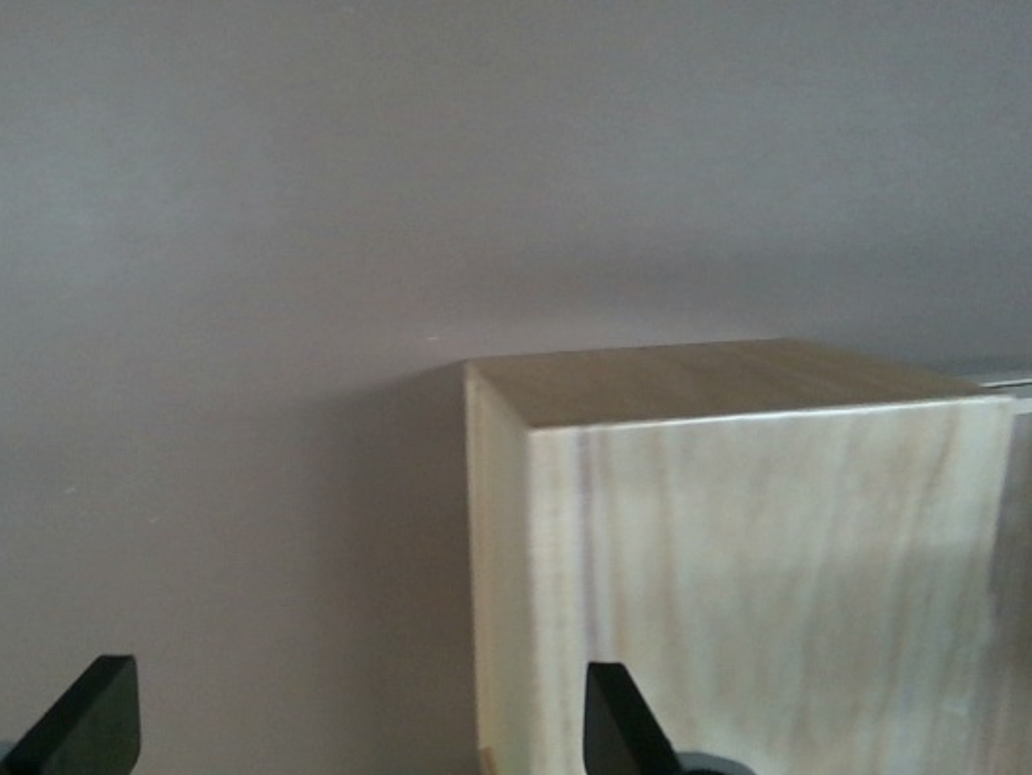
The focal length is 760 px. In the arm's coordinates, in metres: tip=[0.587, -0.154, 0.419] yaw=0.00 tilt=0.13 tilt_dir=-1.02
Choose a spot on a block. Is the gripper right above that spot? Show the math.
Block: pixel (754, 522)
Spot straight below the gripper: (356, 389)
Error right in the image ≈ 0.206 m
Error up in the image ≈ -0.044 m
Image right, in the arm's axes = (cos(yaw), sin(yaw)) = (cos(0.00), sin(0.00)) = (1.000, 0.000)
Image up, in the arm's axes = (-sin(yaw), cos(yaw)) = (0.000, 1.000)
Move = error right · image right + error up · image up = 0.206 · (1.000, 0.000) + (-0.044) · (0.000, 1.000) = (0.206, -0.044) m
Target = tip + move = (0.587, -0.154) + (0.206, -0.044) = (0.793, -0.198) m
Distance to move = √(0.206² + (-0.044)²) = 0.211 m
Lined up (within 0.02 m)? 0.211 ≥ 0.02, so no
